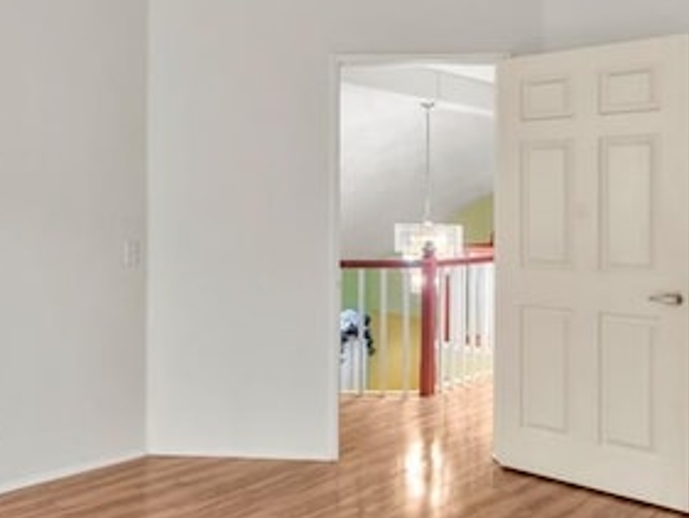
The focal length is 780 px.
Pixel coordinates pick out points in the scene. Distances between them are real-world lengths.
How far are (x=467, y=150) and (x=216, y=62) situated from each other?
6.69m

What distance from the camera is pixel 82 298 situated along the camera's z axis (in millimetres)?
3823

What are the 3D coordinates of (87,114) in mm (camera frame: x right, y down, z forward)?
(-1306, -732, 3770)

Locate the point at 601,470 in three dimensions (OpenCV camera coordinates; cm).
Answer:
(116, 97, 395)

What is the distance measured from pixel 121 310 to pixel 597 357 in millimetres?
2342

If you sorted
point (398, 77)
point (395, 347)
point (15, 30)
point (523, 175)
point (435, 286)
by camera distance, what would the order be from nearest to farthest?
1. point (15, 30)
2. point (523, 175)
3. point (435, 286)
4. point (398, 77)
5. point (395, 347)

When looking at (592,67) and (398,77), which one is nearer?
(592,67)

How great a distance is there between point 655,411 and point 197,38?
111 inches

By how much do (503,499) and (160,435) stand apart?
175cm

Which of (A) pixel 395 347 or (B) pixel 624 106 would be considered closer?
(B) pixel 624 106

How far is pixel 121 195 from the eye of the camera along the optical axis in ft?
13.0

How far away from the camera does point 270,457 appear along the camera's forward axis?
13.7ft

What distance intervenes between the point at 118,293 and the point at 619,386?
245 centimetres

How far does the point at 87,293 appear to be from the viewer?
3.84 m

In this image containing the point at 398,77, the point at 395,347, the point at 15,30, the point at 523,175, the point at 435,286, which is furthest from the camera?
the point at 395,347

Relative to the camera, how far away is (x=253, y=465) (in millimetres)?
4094

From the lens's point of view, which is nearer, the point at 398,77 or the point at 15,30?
the point at 15,30

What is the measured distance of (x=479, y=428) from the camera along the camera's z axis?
491 cm

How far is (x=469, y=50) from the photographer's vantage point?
4092 mm

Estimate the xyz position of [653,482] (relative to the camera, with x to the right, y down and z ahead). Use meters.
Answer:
(1.33, 0.98, 3.82)

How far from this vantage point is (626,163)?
3793 millimetres

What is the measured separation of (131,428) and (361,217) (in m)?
7.08

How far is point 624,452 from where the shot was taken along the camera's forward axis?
153 inches
